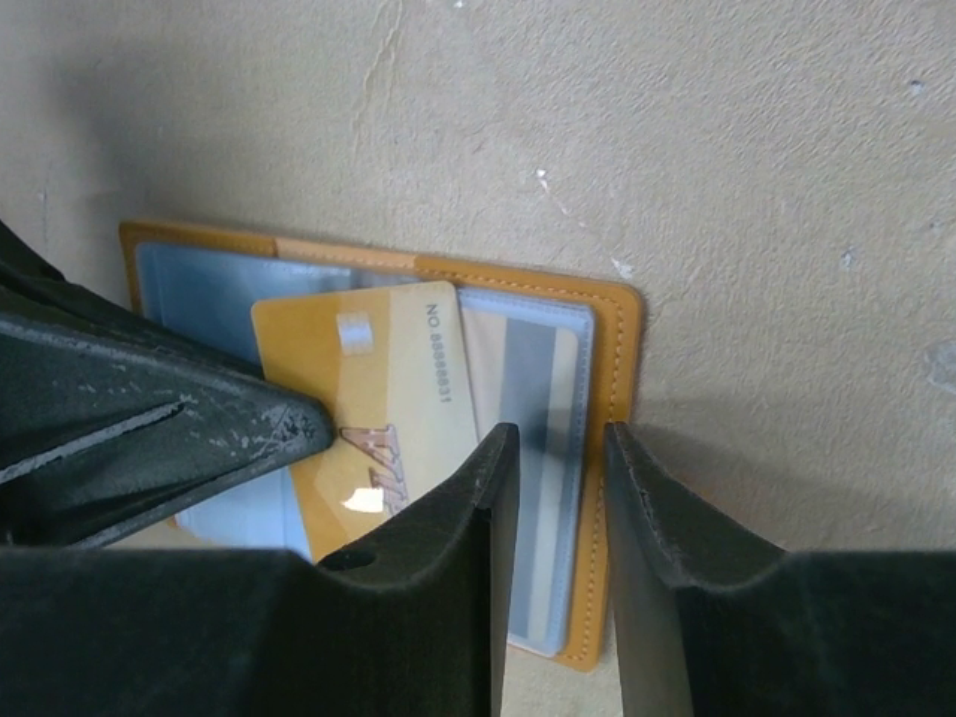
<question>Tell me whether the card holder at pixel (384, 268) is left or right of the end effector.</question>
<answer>left</answer>
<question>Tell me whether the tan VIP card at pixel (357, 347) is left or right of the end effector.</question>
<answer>left</answer>
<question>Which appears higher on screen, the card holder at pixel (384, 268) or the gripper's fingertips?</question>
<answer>the card holder at pixel (384, 268)</answer>
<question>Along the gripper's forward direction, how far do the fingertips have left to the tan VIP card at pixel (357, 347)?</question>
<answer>25 millimeters</answer>
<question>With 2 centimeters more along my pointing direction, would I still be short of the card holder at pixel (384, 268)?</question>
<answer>yes</answer>
